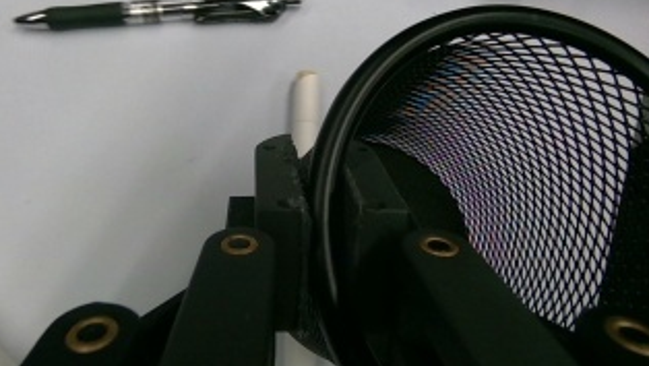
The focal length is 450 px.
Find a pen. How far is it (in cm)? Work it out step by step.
Location: (244, 7)
Endpoints: (17, 24), (296, 4)
Size in the image = sqrt((296 - 17)^2 + (24 - 4)^2) = 280 px
Actual size: about 14.7 cm
Depth = focal length * actual size / size in the image = 450 * 14.7 / 280 = 23.6 cm
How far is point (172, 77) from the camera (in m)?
0.230
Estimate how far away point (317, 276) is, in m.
0.084
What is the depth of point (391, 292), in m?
0.076
